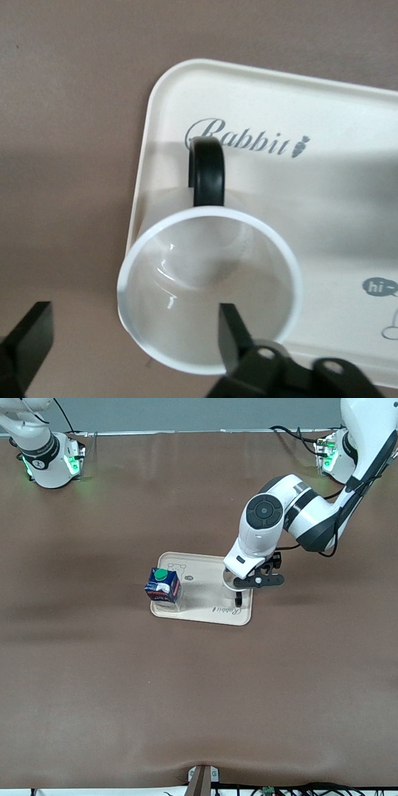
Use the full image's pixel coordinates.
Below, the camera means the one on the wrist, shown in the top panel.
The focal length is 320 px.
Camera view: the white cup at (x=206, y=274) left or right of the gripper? Right.
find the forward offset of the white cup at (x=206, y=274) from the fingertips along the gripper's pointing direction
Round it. 0.08 metres.
